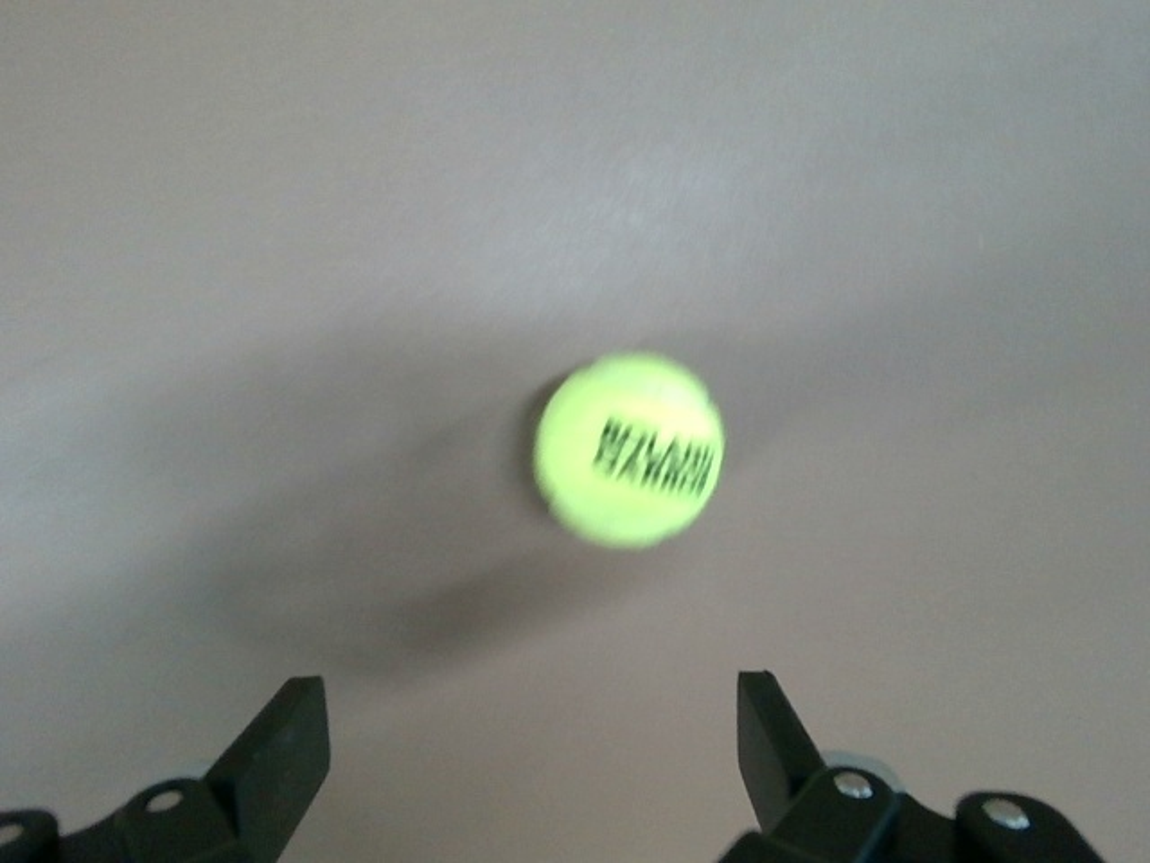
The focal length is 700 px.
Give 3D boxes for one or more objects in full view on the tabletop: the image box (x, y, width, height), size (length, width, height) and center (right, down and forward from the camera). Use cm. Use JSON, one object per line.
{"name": "yellow-green tennis ball", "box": [534, 352, 190, 196], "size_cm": [6.8, 6.5, 5.2], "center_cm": [1.8, 0.4, 26.2]}

